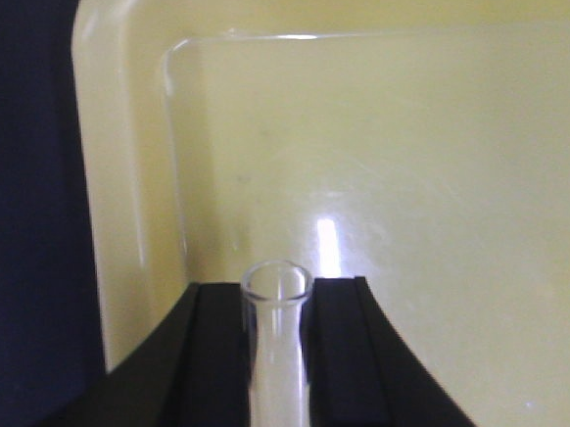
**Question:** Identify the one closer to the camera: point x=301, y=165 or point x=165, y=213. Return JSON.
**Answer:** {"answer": "point x=165, y=213"}

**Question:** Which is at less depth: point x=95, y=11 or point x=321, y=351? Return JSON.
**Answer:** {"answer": "point x=321, y=351"}

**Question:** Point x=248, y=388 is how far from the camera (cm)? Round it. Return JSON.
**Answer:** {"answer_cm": 9}

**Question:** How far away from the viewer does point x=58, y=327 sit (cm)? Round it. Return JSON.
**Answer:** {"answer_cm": 17}

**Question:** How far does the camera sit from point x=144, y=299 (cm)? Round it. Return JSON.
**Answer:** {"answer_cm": 15}

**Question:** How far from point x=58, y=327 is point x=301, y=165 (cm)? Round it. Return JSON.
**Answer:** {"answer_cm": 10}

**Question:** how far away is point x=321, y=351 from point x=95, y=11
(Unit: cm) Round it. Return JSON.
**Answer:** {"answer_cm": 12}

